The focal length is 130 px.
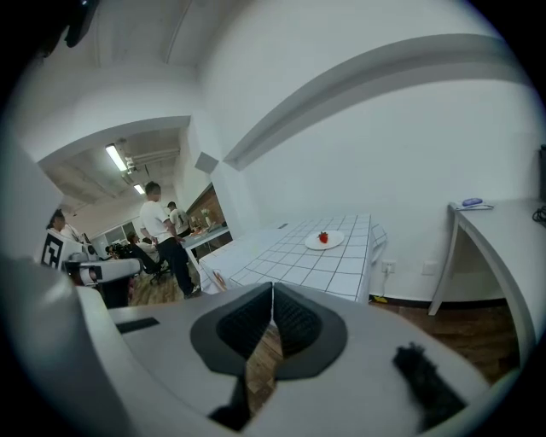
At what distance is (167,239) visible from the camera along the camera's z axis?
1366 millimetres

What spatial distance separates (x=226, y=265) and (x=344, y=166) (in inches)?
30.49

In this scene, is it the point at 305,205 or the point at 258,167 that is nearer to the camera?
the point at 305,205

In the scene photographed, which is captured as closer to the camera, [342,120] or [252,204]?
[342,120]

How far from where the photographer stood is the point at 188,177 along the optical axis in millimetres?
2580

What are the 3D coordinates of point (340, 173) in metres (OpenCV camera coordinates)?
(0.375, -0.246, 0.657)

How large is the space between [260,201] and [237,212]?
0.27 metres

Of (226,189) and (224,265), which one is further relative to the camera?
(226,189)

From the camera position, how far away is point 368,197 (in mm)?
599

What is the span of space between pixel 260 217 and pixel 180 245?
1.22 metres

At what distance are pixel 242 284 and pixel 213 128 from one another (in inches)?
57.29

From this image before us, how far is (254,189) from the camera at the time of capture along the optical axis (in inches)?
48.64

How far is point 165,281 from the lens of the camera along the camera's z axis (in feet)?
6.90

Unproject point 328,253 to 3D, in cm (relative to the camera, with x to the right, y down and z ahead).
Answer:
(17.6, 11.7, 39.6)

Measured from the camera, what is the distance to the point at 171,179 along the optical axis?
4.56m

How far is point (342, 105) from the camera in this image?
49.6cm

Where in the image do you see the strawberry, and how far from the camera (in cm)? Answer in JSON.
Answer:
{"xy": [324, 238], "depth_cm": 45.5}

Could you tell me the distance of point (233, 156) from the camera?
1184 millimetres
